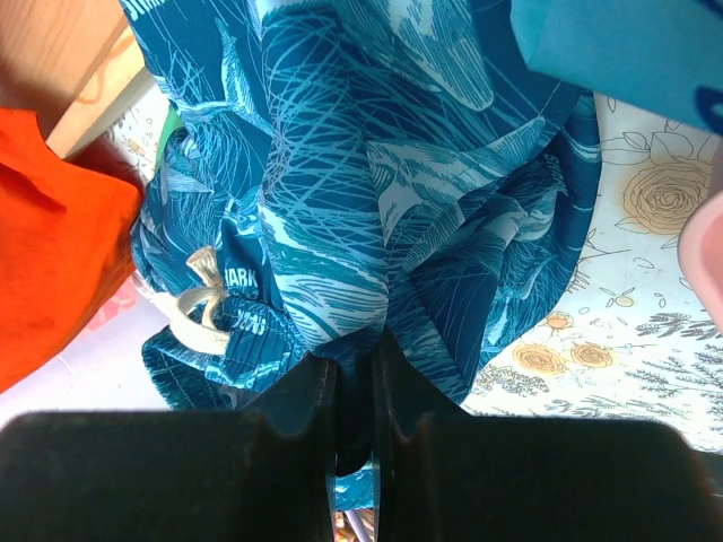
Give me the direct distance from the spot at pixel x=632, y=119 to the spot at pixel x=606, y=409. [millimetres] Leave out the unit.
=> 249
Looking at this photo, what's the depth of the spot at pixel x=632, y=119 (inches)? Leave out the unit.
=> 7.2
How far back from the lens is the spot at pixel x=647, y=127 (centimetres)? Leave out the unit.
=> 18.2
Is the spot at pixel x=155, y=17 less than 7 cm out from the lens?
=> No
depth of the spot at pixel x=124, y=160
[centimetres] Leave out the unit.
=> 41.7
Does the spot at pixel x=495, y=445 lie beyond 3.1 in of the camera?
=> No
